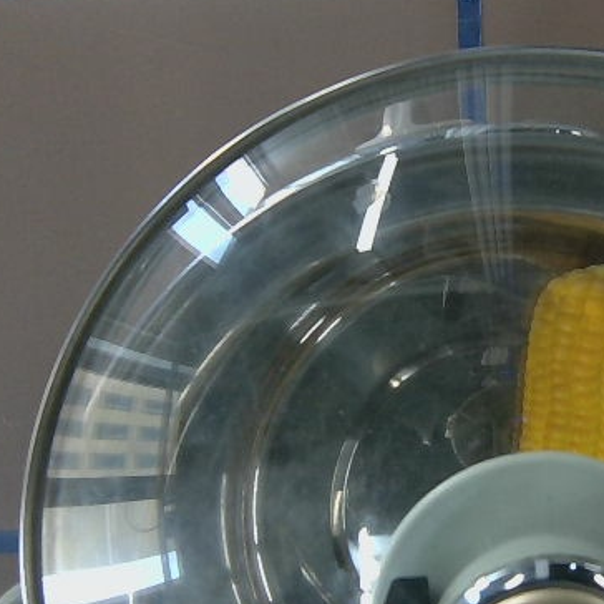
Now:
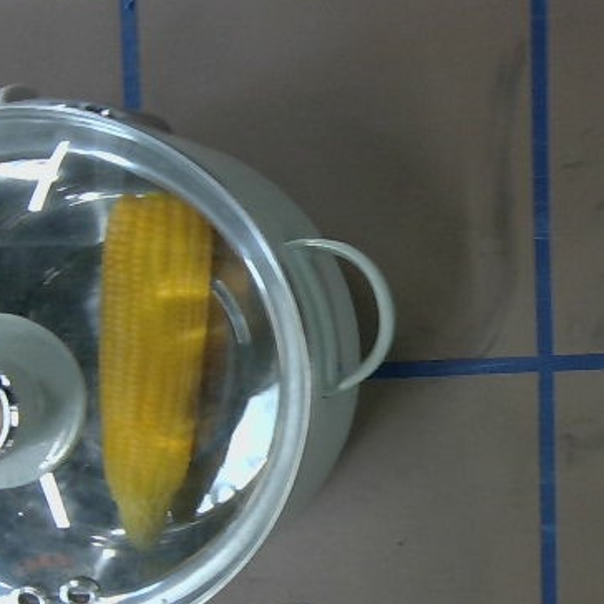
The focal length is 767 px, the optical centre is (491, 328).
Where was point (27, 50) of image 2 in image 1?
[326, 57]
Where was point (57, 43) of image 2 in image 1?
[367, 48]
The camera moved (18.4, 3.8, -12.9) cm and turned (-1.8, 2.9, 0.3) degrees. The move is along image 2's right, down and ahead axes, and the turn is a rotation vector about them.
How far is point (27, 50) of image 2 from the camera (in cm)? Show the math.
Same point in image 1: (326, 57)
Lens distortion: small
With the camera's turn undone = (326, 57) rotated by (1.8, -2.9, -0.3) degrees = (281, 27)
Shift in x = 281 - 27 = 254 px
Pixels from centre = 281 - 491 = -210 px
Depth = (focal length * move right - pixels from centre * move ahead) / shift = (767 * 18.4 - (-210) * (-12.9)) / 254 = (14112.8 - 2709) / 254 = 11403.8 / 254 = 44.9 cm
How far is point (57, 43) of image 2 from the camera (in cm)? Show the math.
Same point in image 1: (367, 48)
Lens distortion: small
With the camera's turn undone = (367, 48) rotated by (1.8, -2.9, -0.3) degrees = (323, 18)
Shift in x = 323 - 57 = 266 px
Pixels from centre = 323 - 491 = -168 px
Depth = (focal length * move right - pixels from centre * move ahead) / shift = (767 * 18.4 - (-168) * (-12.9)) / 266 = (14112.8 - 2167.2) / 266 = 11945.6 / 266 = 44.9 cm
